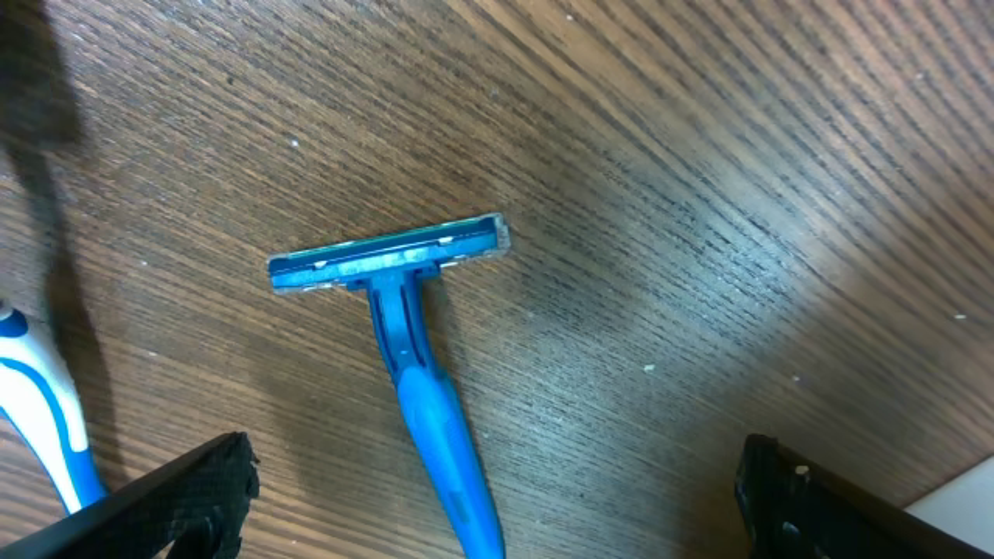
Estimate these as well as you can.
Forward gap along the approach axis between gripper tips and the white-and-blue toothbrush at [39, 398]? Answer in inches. 0.3 in
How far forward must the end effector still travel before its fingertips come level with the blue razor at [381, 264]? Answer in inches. 0.3 in
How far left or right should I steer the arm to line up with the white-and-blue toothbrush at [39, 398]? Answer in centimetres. 9.0 cm left
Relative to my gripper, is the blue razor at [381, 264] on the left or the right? left
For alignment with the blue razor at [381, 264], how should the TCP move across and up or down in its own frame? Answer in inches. 0.7 in left and 1.4 in up
